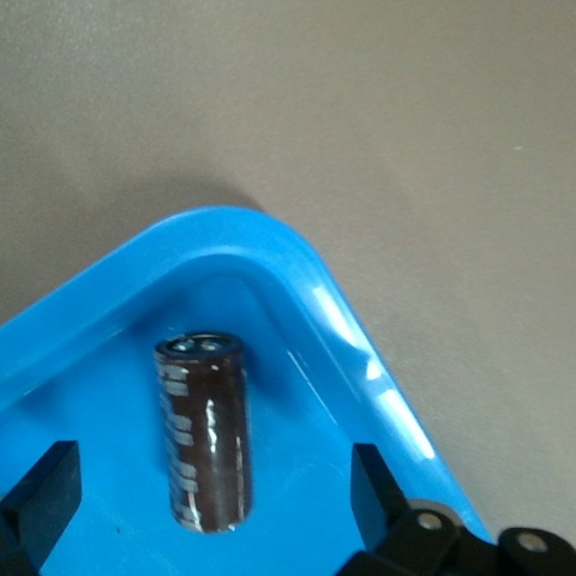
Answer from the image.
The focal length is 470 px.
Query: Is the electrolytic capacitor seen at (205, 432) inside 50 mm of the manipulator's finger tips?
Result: Yes
